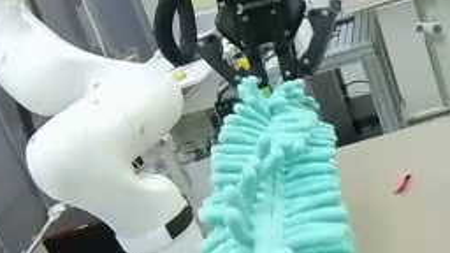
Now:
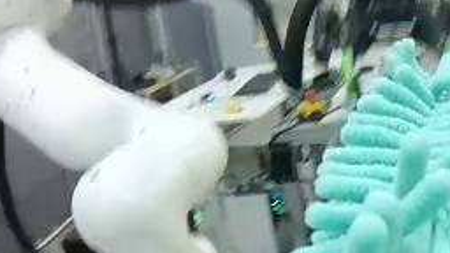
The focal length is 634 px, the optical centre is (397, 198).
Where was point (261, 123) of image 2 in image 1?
[206, 85]
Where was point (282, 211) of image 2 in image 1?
hidden
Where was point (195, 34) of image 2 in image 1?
[128, 23]
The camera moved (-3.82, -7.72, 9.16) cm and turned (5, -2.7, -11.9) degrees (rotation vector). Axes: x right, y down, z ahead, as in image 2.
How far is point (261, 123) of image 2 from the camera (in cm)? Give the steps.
Same point in image 1: (206, 85)
Lens distortion: too large to triangulate
Estimated depth ≈ 227.2 cm
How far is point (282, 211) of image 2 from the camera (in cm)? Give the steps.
Same point in image 1: hidden, so can't triangulate
Estimated depth ≈ 236.2 cm
